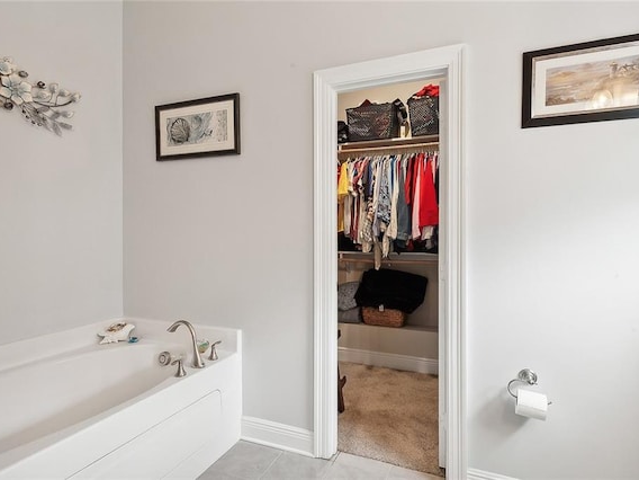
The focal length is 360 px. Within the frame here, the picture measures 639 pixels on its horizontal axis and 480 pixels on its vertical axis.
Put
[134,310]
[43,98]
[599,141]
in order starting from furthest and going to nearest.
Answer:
1. [134,310]
2. [43,98]
3. [599,141]

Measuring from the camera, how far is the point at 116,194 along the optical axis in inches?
95.1

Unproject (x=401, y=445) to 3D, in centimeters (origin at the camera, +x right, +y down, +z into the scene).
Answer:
(46, 115, 200)

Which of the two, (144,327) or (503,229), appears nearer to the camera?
(503,229)

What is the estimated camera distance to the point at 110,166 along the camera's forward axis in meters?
2.38

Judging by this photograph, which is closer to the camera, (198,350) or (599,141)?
(599,141)

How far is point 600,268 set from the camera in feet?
4.66

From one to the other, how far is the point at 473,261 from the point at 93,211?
2.23m

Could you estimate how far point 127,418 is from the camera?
1.46 metres

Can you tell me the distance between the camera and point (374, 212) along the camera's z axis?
2.80m

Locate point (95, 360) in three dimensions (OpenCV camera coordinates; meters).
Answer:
(-1.28, 0.68, 2.07)

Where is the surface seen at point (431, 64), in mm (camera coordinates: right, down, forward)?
(518, -808, 1650)

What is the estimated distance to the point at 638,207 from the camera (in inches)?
53.6

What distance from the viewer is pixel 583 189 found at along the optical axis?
4.71ft

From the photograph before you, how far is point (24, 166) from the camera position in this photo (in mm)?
1942

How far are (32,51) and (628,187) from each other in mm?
2923

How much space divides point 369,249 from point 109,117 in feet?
6.82

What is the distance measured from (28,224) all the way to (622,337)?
2860 millimetres

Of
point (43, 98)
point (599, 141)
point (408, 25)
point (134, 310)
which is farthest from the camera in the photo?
point (134, 310)

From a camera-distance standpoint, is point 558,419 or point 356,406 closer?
point 558,419

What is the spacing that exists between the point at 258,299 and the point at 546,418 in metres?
1.47

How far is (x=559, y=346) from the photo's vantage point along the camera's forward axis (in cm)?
149

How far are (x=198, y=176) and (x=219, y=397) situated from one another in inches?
50.0
